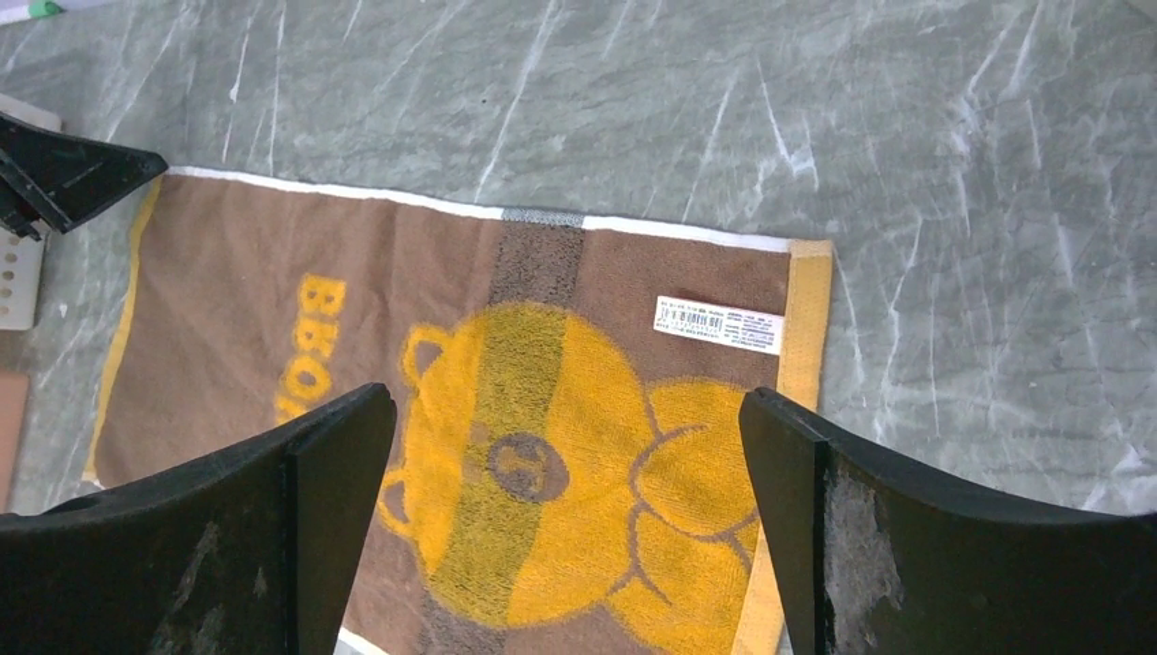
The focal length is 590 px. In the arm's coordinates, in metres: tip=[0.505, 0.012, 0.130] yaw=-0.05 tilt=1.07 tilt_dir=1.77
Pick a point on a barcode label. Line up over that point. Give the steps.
Barcode label: at (729, 326)
Going straight down, the gripper lands at: (693, 405)
Offset right in the image ≈ 0.016 m
Offset up in the image ≈ 0.034 m
Image right, in the arm's axes = (cos(yaw), sin(yaw)) = (cos(-0.05), sin(-0.05)) = (0.999, -0.050)
Image up, in the arm's axes = (-sin(yaw), cos(yaw)) = (0.050, 0.999)
Move = offset right × image right + offset up × image up = 0.016 × (0.999, -0.050) + 0.034 × (0.050, 0.999) = (0.018, 0.033) m
Goal = tip + move = (0.505, 0.012) + (0.018, 0.033) = (0.523, 0.045) m
Distance to move = √(0.018² + 0.033²) = 0.038 m
Lined up to begin with (within 0.02 m)? 0.038 ≥ 0.02, so no
